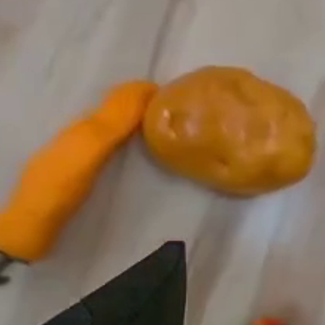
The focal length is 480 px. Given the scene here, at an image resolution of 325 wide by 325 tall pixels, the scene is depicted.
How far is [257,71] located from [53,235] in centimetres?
15.3

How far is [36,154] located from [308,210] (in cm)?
16.5

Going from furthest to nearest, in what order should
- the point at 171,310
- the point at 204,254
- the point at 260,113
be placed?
the point at 204,254
the point at 260,113
the point at 171,310

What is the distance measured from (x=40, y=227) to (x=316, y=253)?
15.8 centimetres

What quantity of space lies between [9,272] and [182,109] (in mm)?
138

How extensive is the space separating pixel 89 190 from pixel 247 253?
0.098 m

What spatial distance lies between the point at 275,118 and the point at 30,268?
0.164 metres

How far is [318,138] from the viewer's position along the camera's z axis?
287mm

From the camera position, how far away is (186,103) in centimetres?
24.6

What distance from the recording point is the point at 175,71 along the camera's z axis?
298 mm

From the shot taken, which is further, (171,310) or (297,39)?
(297,39)

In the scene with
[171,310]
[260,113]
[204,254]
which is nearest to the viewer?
[171,310]

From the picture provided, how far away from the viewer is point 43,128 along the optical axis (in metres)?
0.298

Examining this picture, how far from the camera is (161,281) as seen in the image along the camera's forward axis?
0.275 ft

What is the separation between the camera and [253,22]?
11.79 inches

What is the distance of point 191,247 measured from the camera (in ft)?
0.931

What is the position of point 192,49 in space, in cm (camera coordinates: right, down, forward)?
(2.0, -7.0, 29.9)

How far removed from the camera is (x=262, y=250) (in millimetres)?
281

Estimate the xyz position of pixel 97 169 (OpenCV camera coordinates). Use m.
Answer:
(-0.034, 0.004, 0.266)

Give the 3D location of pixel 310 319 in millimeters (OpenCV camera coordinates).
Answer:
(89, 94, 273)

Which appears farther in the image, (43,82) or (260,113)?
(43,82)

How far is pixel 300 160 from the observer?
23.8 cm

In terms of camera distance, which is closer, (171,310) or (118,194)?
(171,310)
